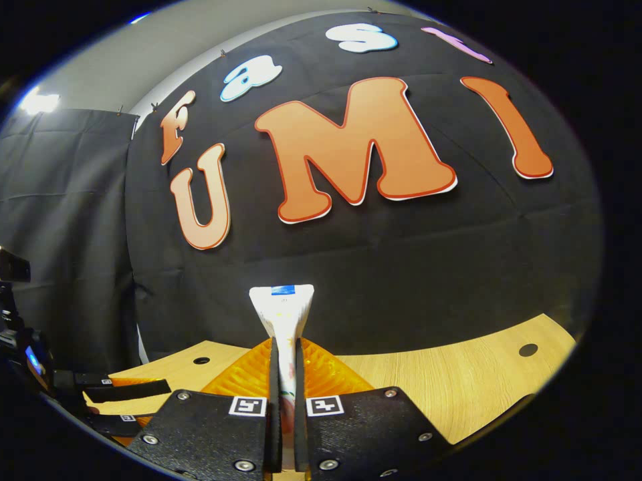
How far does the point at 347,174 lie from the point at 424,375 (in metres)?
0.466

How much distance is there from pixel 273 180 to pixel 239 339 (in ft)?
1.768

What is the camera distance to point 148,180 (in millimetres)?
630

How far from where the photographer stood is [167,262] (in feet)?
2.074

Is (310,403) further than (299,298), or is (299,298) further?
(299,298)

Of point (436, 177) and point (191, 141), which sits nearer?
point (436, 177)

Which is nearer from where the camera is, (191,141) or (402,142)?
(402,142)

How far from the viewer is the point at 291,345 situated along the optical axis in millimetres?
118

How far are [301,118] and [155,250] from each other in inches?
28.26

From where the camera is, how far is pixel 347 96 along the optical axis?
36.0 centimetres

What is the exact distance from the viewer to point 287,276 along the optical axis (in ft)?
1.566

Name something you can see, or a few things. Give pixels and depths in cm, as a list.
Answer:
- toothpaste [283,308]: 14.8 cm

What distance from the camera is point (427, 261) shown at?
1.193ft

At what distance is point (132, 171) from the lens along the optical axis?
65.0 centimetres

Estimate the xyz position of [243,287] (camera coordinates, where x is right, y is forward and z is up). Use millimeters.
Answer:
(-204, 531, -143)

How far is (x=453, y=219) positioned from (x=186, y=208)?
0.711m

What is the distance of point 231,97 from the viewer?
1.570 ft

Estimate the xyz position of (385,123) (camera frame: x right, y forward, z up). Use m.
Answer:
(0.135, 0.343, 0.252)
